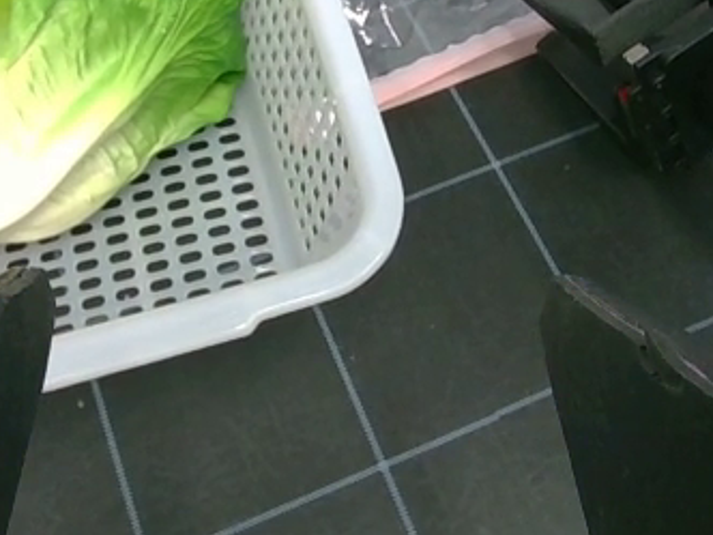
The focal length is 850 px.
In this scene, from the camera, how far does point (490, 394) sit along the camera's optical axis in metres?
0.373

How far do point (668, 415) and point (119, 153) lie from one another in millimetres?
307

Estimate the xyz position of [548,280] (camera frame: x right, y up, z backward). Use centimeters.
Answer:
(8.8, -0.5, -39.2)

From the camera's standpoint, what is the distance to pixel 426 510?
0.356m

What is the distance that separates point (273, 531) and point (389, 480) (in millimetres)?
52

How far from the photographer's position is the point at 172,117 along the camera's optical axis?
381mm

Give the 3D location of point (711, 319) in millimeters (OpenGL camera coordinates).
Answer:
(159, -23, -387)

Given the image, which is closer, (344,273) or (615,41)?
(344,273)

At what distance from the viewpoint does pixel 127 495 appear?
355 mm

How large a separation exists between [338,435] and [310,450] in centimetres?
1.3

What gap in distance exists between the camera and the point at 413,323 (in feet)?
1.258

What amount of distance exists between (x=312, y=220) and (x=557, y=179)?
0.419 ft

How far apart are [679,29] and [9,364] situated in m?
0.295

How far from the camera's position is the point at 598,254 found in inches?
15.64

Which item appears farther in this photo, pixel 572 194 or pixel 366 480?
pixel 572 194

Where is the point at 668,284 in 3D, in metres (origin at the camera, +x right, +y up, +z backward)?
(0.142, -0.007, -0.393)

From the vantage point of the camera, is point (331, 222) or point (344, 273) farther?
point (331, 222)

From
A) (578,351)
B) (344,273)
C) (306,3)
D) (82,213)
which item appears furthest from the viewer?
(82,213)

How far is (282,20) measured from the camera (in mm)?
357

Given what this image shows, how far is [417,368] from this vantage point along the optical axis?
1.235ft

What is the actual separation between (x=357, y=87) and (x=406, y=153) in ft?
0.366

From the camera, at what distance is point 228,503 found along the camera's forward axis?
0.354 metres

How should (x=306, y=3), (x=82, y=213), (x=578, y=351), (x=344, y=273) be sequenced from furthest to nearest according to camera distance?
1. (x=82, y=213)
2. (x=306, y=3)
3. (x=344, y=273)
4. (x=578, y=351)
